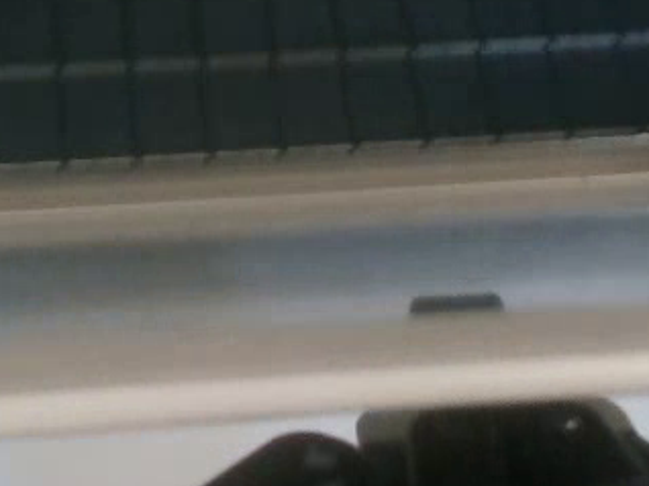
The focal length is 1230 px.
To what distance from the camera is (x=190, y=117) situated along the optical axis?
1.379 ft

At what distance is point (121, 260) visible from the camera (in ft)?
1.307

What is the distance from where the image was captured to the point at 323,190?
1.352 feet

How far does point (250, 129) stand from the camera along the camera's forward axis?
1.381 ft

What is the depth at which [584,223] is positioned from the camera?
1.366ft

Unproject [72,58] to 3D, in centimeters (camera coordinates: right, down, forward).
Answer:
(-8.8, -6.5, 42.4)

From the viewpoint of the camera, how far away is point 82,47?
1.395 feet

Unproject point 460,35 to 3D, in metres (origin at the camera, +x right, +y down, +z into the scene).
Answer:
(0.048, -0.074, 0.441)

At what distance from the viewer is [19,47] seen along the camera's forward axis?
0.423 m

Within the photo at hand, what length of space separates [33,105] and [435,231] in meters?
0.143

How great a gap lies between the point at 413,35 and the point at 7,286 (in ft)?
0.548

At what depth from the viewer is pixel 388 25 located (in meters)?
0.440

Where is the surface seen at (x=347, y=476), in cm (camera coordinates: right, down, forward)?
(0.2, 2.4, 13.0)

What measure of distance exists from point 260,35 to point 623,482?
330 mm

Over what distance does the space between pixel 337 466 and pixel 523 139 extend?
1.022 feet

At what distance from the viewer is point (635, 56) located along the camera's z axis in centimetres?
44.4
